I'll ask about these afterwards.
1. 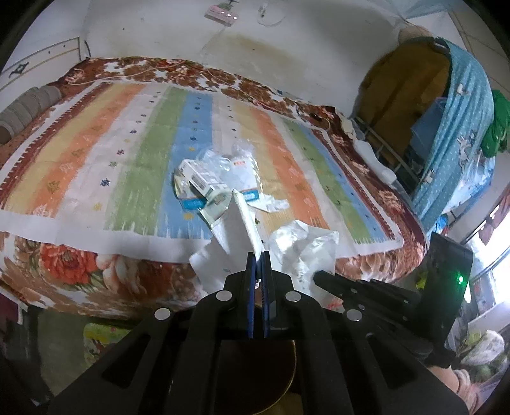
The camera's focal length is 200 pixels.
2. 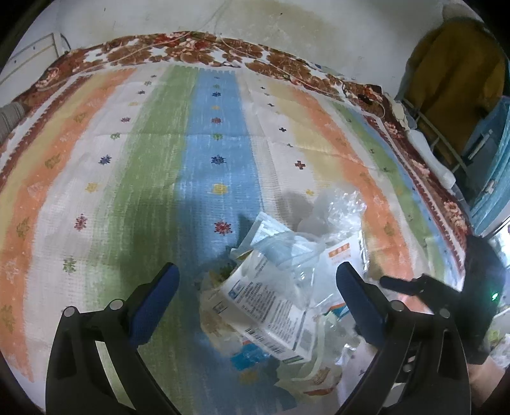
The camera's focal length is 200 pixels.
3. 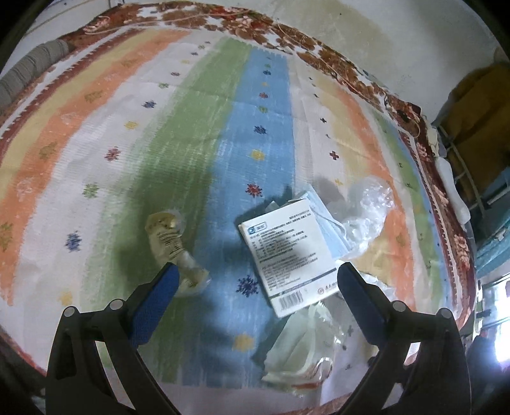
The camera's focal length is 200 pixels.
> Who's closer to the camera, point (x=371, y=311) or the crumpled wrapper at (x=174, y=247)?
point (x=371, y=311)
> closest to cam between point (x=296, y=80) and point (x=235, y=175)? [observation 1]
point (x=235, y=175)
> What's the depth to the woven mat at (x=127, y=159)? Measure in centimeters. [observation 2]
around 24 centimeters
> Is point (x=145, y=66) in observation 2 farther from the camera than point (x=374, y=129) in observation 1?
no
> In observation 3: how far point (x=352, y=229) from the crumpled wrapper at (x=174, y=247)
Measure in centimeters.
around 17 centimeters
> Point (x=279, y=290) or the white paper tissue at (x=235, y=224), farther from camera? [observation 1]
the white paper tissue at (x=235, y=224)
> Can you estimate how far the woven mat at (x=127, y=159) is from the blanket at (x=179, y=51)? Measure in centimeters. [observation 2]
around 63 centimeters
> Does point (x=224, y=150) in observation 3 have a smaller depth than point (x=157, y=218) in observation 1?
yes
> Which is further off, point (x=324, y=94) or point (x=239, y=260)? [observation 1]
point (x=324, y=94)
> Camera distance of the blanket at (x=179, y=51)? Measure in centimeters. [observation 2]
around 54 centimeters
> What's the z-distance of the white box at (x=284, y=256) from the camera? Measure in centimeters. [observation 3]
around 18 centimeters
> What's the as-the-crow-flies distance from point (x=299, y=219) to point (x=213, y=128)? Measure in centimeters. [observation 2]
around 23 centimeters
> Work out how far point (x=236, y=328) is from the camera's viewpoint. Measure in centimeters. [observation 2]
around 13 centimeters
